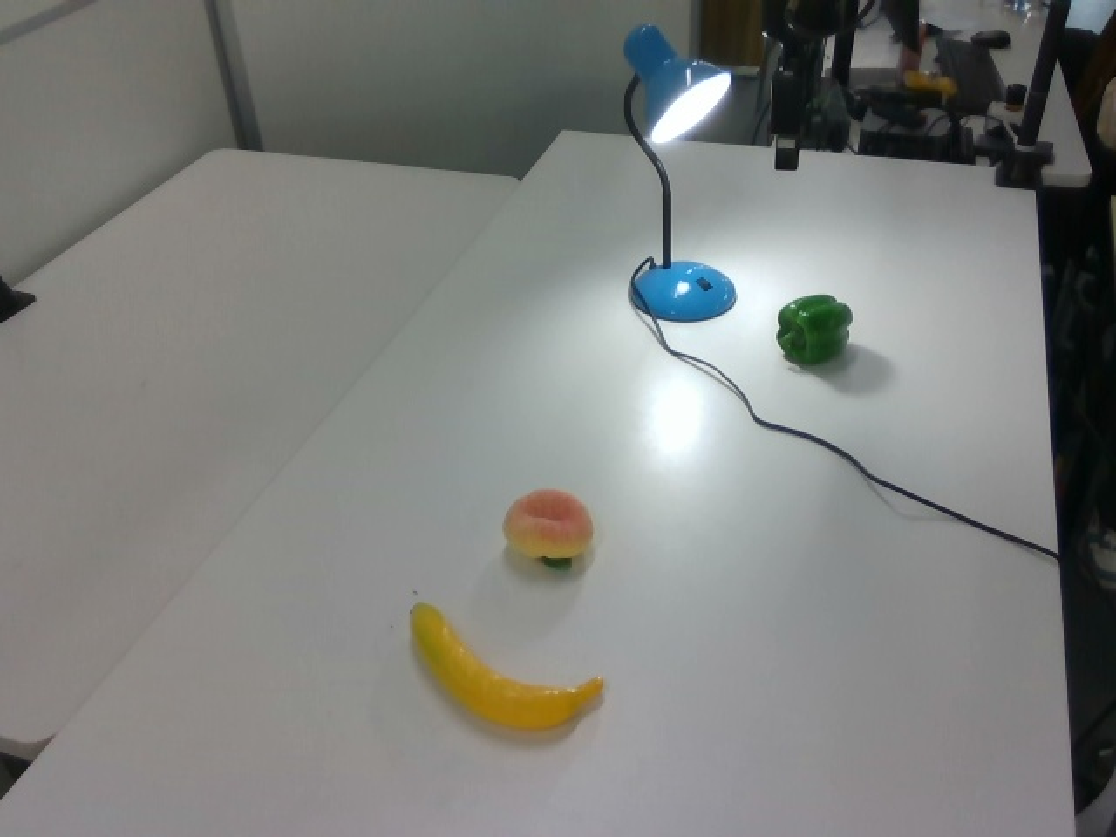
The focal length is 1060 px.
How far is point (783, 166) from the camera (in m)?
1.017
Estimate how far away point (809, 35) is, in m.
0.941
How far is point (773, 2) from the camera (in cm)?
94.0
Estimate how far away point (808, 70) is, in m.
0.972
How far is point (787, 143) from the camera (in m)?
0.997
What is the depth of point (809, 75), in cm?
97.3
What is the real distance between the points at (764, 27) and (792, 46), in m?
0.034
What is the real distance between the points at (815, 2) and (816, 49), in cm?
7.2
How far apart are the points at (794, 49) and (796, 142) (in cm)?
8.6
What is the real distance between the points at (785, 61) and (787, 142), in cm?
7.5
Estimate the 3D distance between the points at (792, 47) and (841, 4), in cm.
5.4
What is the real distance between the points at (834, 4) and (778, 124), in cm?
11.0
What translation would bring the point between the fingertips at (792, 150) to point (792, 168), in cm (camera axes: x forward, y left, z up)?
-3.2, 0.7, -2.5
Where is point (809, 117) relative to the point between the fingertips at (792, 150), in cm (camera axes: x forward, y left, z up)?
1.1, -2.0, 3.6
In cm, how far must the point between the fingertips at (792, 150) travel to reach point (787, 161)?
4.9
